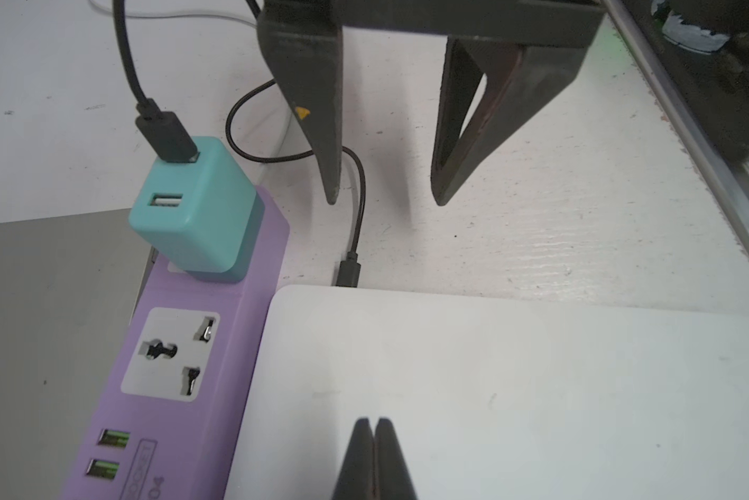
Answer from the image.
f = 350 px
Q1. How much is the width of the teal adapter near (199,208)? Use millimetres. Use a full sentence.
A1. The width across the teal adapter near (199,208) works out to 48 millimetres.

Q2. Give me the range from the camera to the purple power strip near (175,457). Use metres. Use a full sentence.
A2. The distance from the camera to the purple power strip near (175,457) is 0.122 metres.

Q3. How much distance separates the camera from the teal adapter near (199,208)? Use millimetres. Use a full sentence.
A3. The teal adapter near (199,208) lies at roughly 124 millimetres from the camera.

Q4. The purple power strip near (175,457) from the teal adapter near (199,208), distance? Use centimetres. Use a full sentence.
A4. Measured in 3D, the distance from the purple power strip near (175,457) to the teal adapter near (199,208) is 8.1 centimetres.

